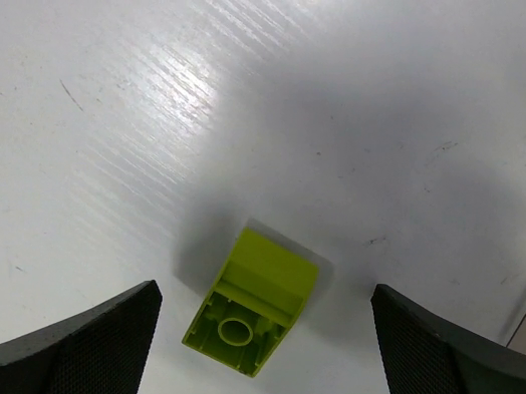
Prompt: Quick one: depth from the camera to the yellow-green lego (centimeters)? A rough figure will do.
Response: 14 centimetres.

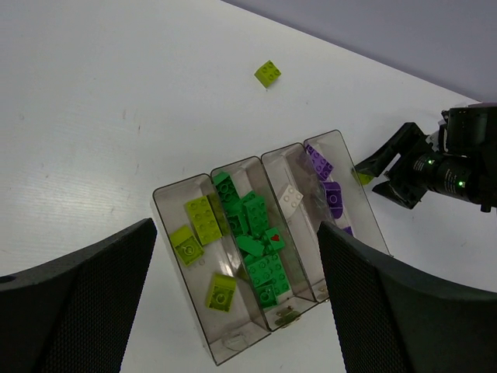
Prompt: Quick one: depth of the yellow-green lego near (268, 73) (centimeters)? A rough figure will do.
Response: 51 centimetres.

